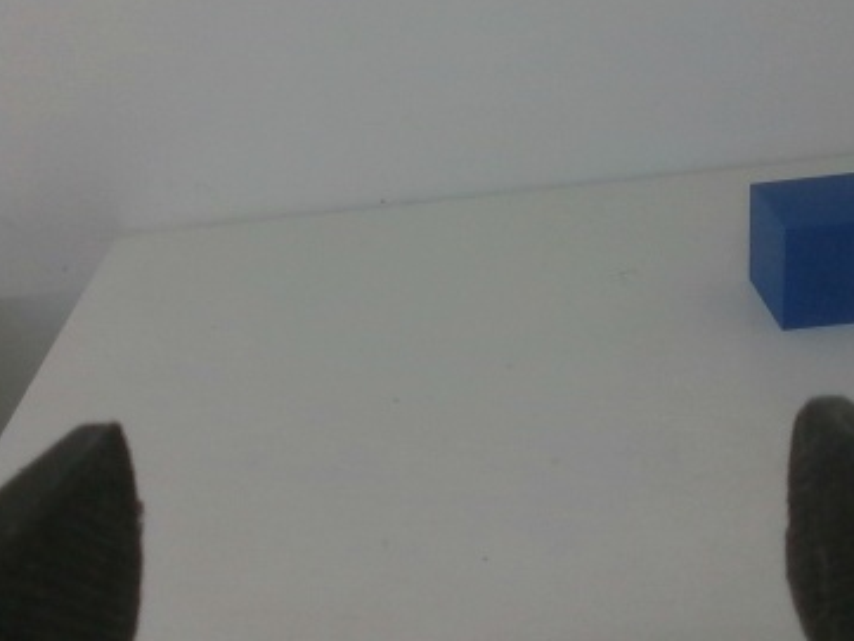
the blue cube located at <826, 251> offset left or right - 16.4 centimeters right.
